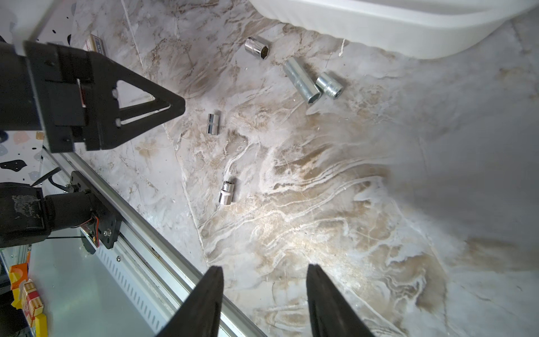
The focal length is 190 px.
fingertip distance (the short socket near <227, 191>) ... 15.0 cm
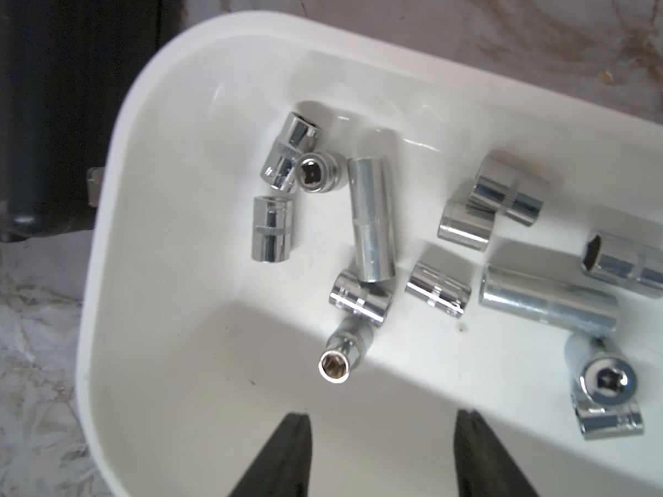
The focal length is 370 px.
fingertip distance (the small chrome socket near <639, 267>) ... 10.3 cm
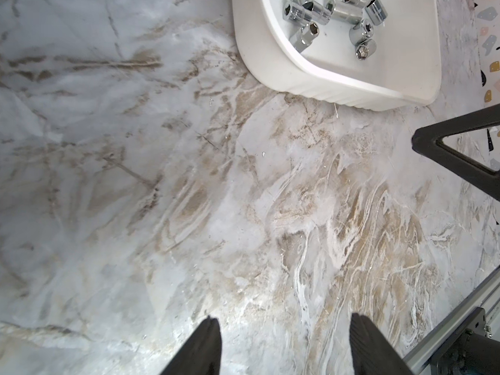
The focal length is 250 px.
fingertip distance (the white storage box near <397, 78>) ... 32.2 cm
